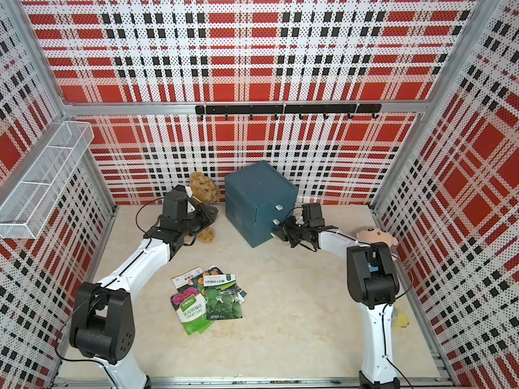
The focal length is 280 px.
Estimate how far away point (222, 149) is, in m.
1.079
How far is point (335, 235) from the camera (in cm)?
76.6
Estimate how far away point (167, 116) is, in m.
0.961
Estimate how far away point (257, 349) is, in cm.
86.1
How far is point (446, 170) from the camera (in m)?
0.875
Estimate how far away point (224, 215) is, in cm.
118.9
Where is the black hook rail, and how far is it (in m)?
(375, 109), 0.909 m
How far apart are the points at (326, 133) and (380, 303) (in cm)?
65.7
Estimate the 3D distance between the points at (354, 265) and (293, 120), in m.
0.590
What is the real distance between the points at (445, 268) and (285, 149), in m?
0.664
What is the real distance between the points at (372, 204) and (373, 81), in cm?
55.6
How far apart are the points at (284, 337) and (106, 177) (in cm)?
93.5
